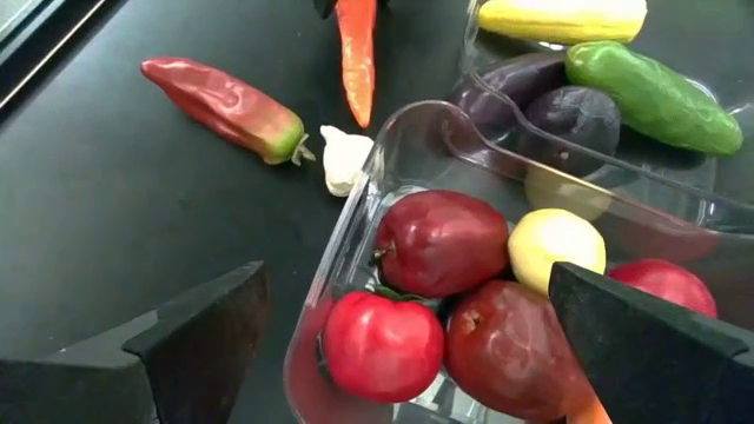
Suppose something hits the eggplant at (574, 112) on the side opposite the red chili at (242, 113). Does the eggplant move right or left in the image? Left
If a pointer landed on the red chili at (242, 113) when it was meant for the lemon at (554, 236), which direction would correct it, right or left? Right
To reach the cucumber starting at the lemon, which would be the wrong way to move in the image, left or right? Left
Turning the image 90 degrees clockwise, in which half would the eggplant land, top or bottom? Bottom
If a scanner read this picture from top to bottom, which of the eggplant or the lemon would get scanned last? The lemon
